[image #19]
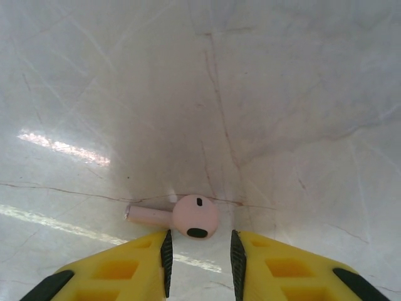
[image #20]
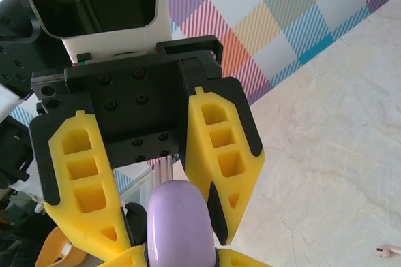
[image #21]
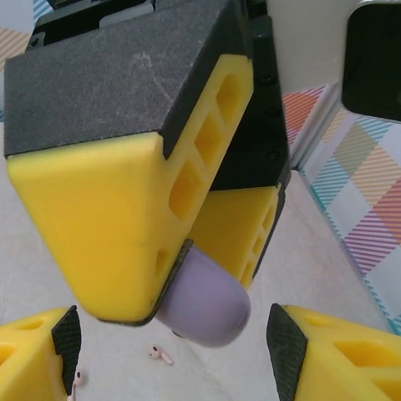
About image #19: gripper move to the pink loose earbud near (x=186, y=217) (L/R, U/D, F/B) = Left by 0.2 inches, up by 0.6 inches, back by 0.1 inches.
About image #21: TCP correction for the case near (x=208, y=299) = Right by 0.3 inches, up by 0.7 inches.
